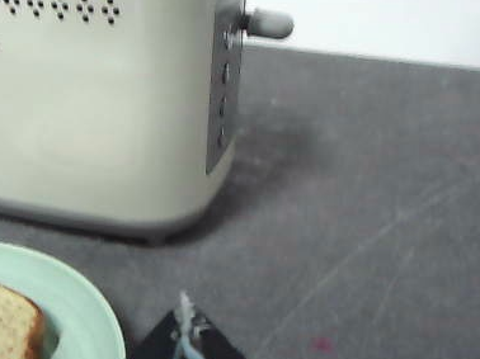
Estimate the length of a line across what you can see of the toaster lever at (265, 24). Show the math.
Real size ≈ 3.1 cm
Edges: (243, 21), (294, 28)
Apparent size = sqrt((294 - 243)^2 + (28 - 21)^2) = 51 px
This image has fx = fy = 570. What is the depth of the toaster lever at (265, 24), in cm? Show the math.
Depth = focal length * real size / apparent size = 570 * 3.1 / 51 = 34.6 cm
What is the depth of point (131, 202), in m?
0.342
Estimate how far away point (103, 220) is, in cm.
35.3
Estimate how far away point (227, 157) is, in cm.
39.9
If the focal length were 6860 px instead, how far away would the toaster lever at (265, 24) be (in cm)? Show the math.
Depth = focal length * real size / apparent size = 6860 * 3.1 / 51 = 417.0 cm
